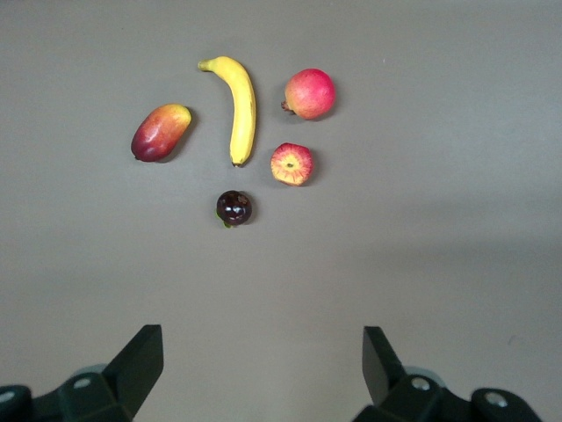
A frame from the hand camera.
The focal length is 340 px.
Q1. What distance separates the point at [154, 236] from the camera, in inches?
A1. About 25.4in.

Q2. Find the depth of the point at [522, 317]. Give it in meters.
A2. The depth is 0.586m.

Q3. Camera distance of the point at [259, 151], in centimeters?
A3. Depth: 60.4cm.

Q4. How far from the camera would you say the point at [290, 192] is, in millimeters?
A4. The point at [290, 192] sits about 606mm away.

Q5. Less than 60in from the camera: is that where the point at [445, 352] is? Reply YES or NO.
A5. YES

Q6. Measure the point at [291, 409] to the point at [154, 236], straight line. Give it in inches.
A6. Roughly 16.7in in a straight line.

